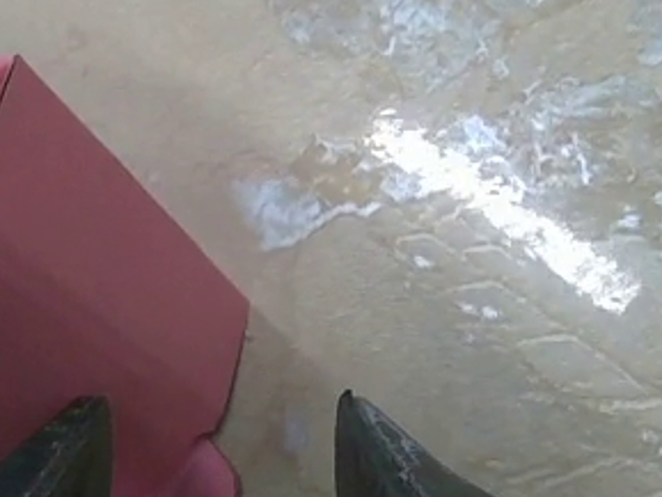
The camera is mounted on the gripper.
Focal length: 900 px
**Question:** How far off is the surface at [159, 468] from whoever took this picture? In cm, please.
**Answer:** Roughly 16.9 centimetres.

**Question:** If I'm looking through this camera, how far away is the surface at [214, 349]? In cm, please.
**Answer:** Roughly 17.2 centimetres.

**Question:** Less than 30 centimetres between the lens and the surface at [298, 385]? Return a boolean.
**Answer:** True

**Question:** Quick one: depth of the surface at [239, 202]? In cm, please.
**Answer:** Roughly 19.5 centimetres.

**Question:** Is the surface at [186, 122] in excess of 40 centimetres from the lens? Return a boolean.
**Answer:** False

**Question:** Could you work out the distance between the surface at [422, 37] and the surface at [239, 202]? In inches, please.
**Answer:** Roughly 2.0 inches.

